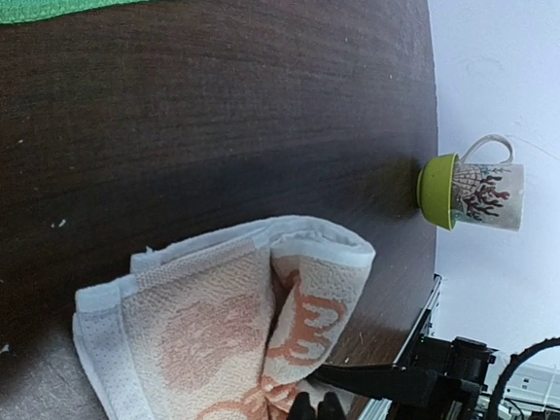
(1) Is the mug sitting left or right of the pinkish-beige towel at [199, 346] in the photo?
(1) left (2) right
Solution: (2)
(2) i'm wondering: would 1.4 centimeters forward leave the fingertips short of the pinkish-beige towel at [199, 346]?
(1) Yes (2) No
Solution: (1)
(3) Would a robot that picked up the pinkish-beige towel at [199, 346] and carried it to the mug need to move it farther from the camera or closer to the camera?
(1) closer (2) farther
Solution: (2)
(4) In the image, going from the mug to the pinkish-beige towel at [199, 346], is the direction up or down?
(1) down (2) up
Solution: (1)
